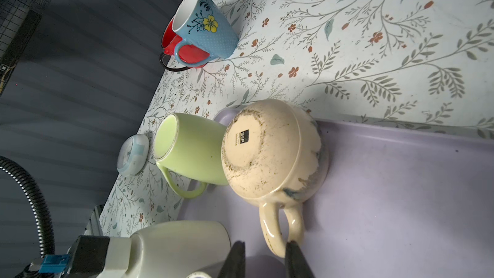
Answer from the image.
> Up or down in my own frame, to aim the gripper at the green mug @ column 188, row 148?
down
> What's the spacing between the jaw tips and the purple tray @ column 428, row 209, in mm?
142 mm
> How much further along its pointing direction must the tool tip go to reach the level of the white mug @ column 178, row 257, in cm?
8.6 cm
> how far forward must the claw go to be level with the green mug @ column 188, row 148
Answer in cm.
14.8 cm
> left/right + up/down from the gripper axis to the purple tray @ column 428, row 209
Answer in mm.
127 mm to the right, 32 mm down
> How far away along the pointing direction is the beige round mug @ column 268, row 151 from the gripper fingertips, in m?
0.078 m
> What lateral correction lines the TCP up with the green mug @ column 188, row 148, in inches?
3.4 in to the left
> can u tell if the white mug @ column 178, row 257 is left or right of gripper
left
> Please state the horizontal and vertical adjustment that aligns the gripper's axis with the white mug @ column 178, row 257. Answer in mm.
94 mm to the left, 130 mm down
